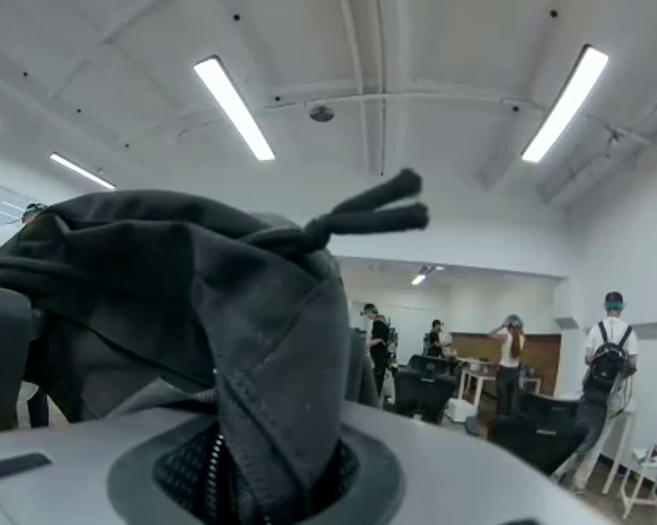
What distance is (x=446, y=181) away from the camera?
11.265 ft

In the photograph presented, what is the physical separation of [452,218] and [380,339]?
2.07m

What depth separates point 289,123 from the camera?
2887mm

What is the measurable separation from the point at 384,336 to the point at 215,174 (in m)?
4.17

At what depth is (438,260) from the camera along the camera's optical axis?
315.4cm

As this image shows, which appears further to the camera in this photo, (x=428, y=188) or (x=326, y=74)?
(x=428, y=188)

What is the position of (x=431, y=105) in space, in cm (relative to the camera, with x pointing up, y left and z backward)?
(172.8, -123.0, -240.4)

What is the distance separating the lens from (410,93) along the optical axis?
5.738 ft

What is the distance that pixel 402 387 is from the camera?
1946 millimetres

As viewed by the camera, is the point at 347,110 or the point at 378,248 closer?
the point at 347,110

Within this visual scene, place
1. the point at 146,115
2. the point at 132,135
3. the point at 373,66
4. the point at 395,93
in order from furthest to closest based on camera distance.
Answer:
1. the point at 132,135
2. the point at 146,115
3. the point at 373,66
4. the point at 395,93

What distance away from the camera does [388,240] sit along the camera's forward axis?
10.898ft

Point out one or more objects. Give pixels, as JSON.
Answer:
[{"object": "zipper", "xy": [217, 461]}]

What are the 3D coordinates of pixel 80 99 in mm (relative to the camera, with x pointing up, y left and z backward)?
(2531, 3406, -1842)

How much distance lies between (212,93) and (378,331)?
3.75 m

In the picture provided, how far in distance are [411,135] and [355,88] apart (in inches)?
38.57

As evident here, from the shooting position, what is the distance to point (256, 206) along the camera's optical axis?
12.300 feet

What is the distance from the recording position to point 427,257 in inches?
125.43
